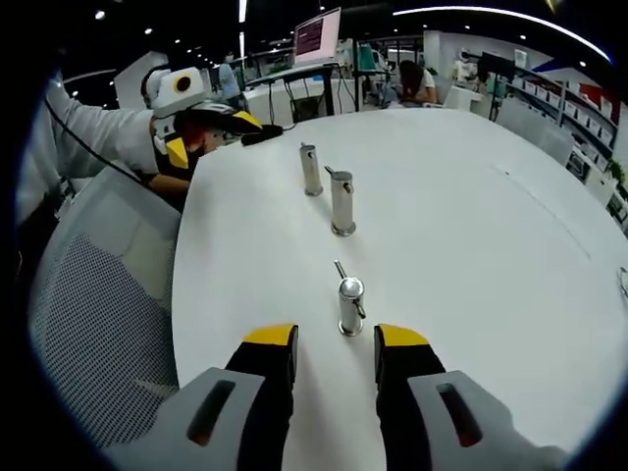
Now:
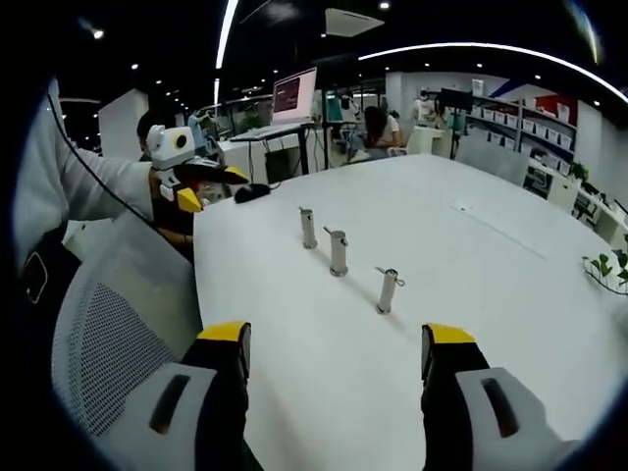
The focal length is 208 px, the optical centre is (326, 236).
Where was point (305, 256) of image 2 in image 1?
[305, 206]
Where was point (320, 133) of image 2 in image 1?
[350, 82]
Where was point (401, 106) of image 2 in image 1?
[439, 65]
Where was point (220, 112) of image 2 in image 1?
[246, 64]
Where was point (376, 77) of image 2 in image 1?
[413, 34]
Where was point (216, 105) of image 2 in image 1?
[243, 58]
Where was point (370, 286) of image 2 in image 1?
[381, 252]
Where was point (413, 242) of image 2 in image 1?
[446, 201]
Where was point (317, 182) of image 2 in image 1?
[338, 123]
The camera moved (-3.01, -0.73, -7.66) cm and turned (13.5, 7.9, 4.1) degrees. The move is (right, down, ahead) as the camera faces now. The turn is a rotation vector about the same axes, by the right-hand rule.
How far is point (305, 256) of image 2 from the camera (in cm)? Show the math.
Same point in image 1: (305, 206)
Lens distortion: small
Corrected for the turn = (305, 206) rotated by (-13.5, -7.9, -4.1) degrees = (275, 258)
Parallax in x = 275 - 305 = -30 px
Pixels from centre = 275 - 326 = -51 px
Depth = (focal length · move right - pixels from centre · move ahead) / parallax = (208 · (-3.01) - (-51) · (-7.66)) / (-30) = (-626.08 - 390.66) / (-30) = -1016.74 / (-30) = 33.9 cm
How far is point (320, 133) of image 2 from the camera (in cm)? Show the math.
Same point in image 1: (350, 82)
Lens distortion: too large to triangulate
Depth by eye ≈ 211.2 cm
